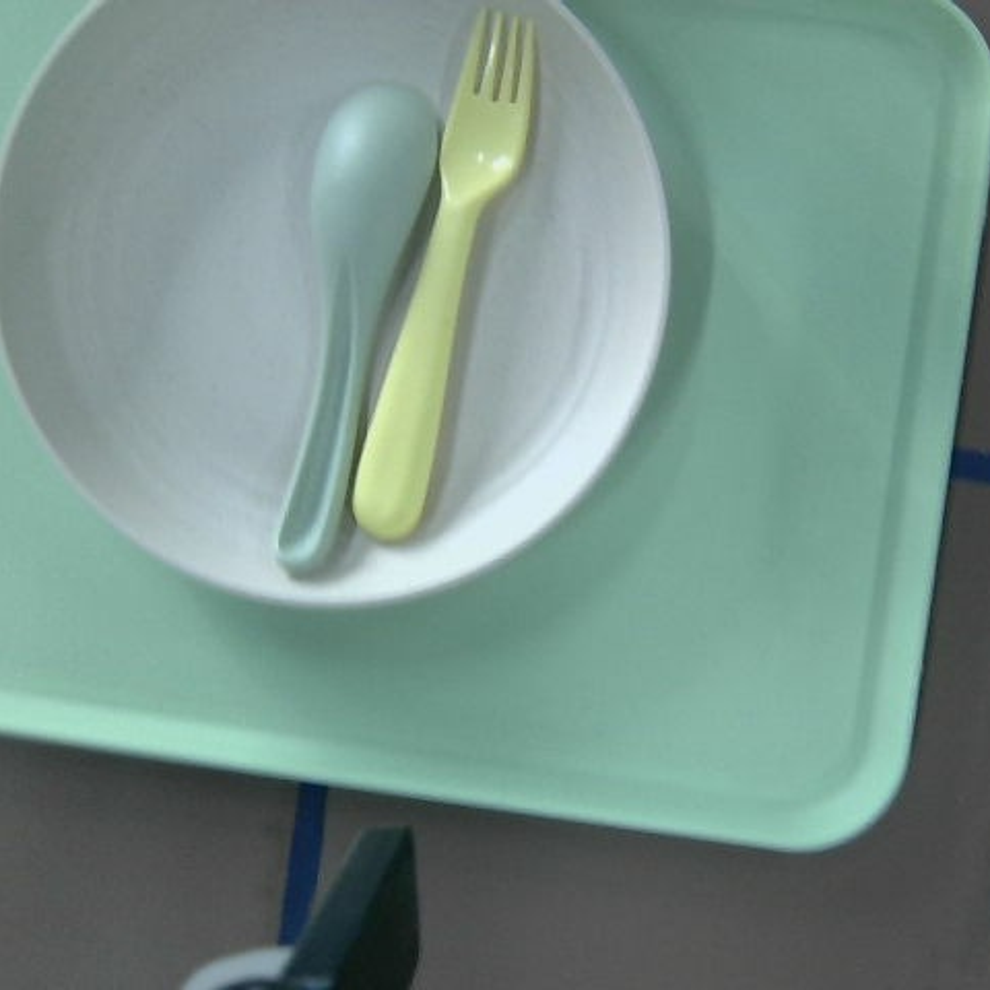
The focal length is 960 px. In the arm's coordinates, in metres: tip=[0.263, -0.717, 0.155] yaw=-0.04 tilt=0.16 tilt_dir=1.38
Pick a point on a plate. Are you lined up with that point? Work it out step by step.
Plate: at (155, 283)
Spot straight below the gripper: (660, 703)
Error right in the image ~ -0.157 m
Error up in the image ~ 0.137 m
Image right, in the arm's axes = (cos(yaw), sin(yaw)) = (cos(-0.04), sin(-0.04)) = (0.999, -0.040)
Image up, in the arm's axes = (-sin(yaw), cos(yaw)) = (0.040, 0.999)
Move = error right * image right + error up * image up = -0.157 * (0.999, -0.040) + 0.137 * (0.040, 0.999) = (-0.151, 0.143) m
Target = tip + move = (0.263, -0.717) + (-0.151, 0.143) = (0.112, -0.574) m
Length of the move = sqrt((-0.151)**2 + 0.143**2) = 0.208 m
Lined up (within 0.02 m)? 0.208 >= 0.02, so no
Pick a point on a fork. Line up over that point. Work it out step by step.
Fork: at (485, 135)
Spot straight below the gripper: (660, 703)
Error right in the image ~ -0.051 m
Error up in the image ~ 0.179 m
Image right, in the arm's axes = (cos(yaw), sin(yaw)) = (cos(-0.04), sin(-0.04)) = (0.999, -0.040)
Image up, in the arm's axes = (-sin(yaw), cos(yaw)) = (0.040, 0.999)
Move = error right * image right + error up * image up = -0.051 * (0.999, -0.040) + 0.179 * (0.040, 0.999) = (-0.044, 0.181) m
Target = tip + move = (0.263, -0.717) + (-0.044, 0.181) = (0.219, -0.536) m
Length of the move = sqrt((-0.044)**2 + 0.181**2) = 0.186 m
Lined up before the move (within 0.02 m)? 0.186 >= 0.02, so no
